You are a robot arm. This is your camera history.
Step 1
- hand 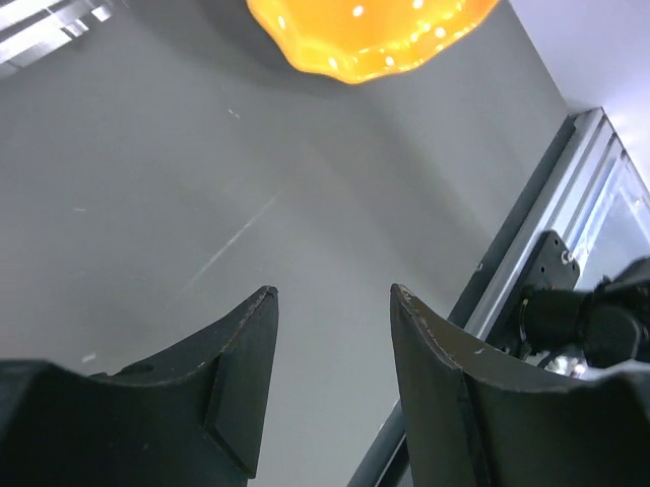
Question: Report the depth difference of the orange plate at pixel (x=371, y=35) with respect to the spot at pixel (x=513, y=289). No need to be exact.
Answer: Approx. -123 millimetres

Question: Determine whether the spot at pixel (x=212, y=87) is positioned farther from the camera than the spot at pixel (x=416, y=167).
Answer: No

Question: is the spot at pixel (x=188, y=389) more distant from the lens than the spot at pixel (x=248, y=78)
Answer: No

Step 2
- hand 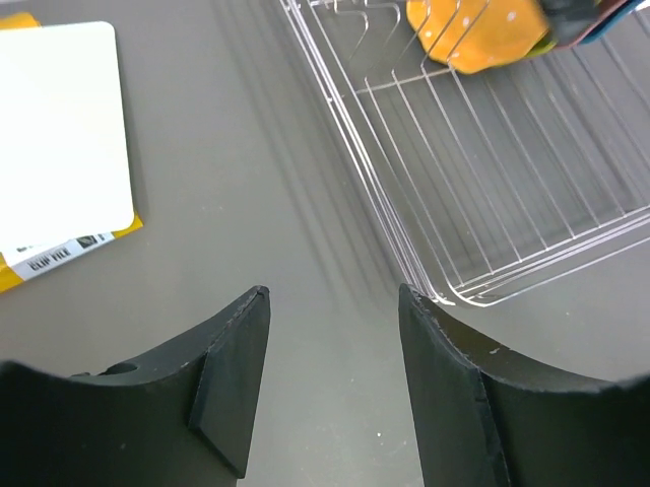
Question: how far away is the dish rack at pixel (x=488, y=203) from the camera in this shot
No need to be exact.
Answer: Approx. 373 millimetres

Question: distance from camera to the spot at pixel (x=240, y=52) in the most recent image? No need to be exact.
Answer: Approx. 385 millimetres

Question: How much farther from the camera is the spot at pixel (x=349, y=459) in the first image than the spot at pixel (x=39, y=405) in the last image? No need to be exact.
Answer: 248 millimetres

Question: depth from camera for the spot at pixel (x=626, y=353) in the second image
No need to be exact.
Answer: Approx. 350 millimetres

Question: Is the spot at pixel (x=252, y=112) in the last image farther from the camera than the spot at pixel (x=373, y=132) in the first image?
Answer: Yes

